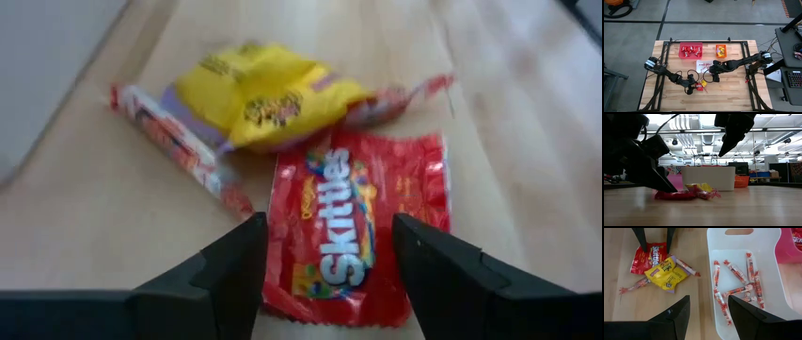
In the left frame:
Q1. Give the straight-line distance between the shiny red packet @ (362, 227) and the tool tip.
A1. Estimated at 0.4 inches.

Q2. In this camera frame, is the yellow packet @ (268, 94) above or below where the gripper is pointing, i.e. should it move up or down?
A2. Move the hand up.

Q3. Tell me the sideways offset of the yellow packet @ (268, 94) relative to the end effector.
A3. About 1.0 inches left, I think.

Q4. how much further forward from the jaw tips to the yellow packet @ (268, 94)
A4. I'd say 1.1 inches.

